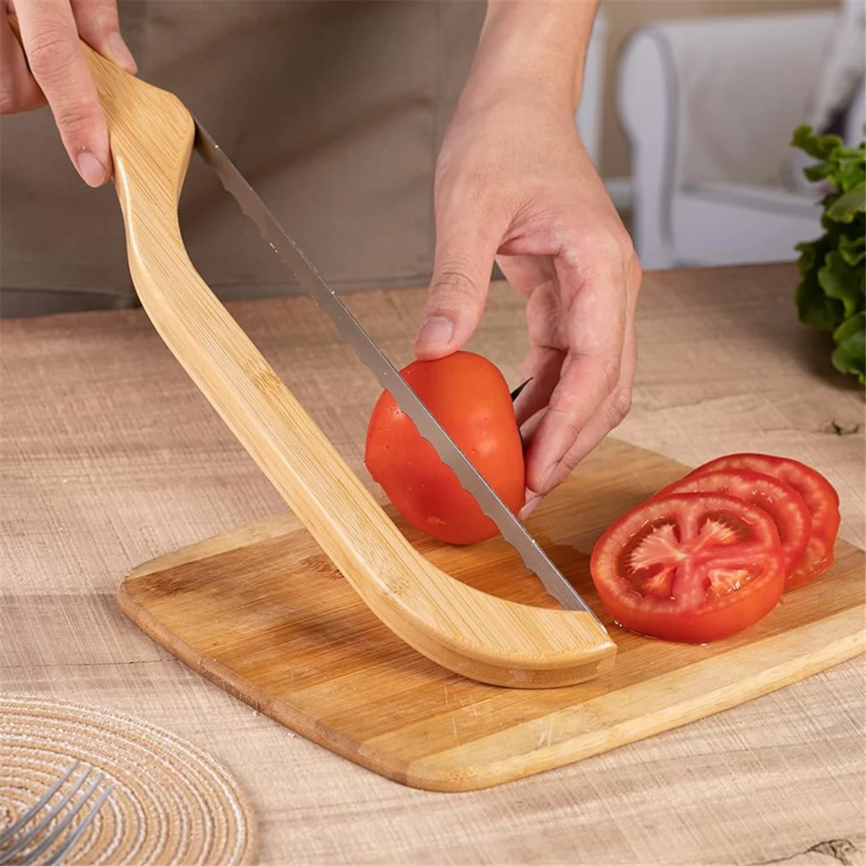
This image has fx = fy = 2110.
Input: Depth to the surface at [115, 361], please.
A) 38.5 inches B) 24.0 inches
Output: A) 38.5 inches
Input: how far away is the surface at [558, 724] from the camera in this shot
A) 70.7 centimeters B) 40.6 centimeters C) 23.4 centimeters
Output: A) 70.7 centimeters
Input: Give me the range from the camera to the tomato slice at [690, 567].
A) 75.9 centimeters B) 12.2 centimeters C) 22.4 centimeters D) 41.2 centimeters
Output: A) 75.9 centimeters
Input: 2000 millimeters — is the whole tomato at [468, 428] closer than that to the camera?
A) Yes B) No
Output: A) Yes
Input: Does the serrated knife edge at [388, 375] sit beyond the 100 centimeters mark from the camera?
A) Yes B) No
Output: B) No
